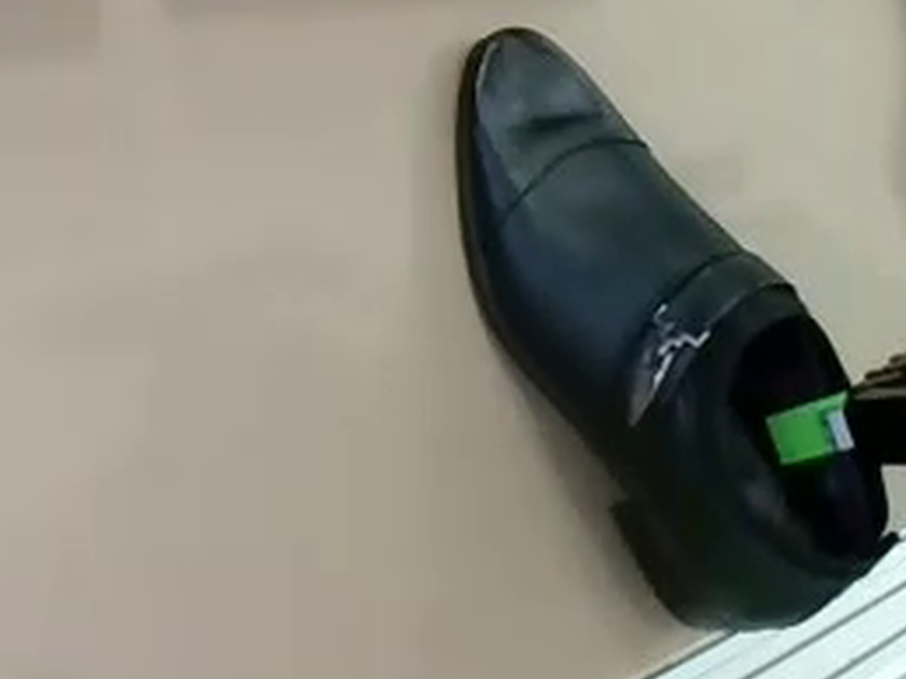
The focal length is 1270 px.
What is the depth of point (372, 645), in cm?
46.9
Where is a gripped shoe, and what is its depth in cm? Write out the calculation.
Location: (634, 344)
Endpoints: (476, 46), (826, 600)
Apparent size = sqrt((826 - 476)^2 + (600 - 46)^2) = 655 px
Physical size ≈ 26.8 cm
Distance from the camera = focal length * physical size / apparent size = 1270 * 26.8 / 655 = 52.0 cm
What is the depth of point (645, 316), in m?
0.488
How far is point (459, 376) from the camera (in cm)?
50.8
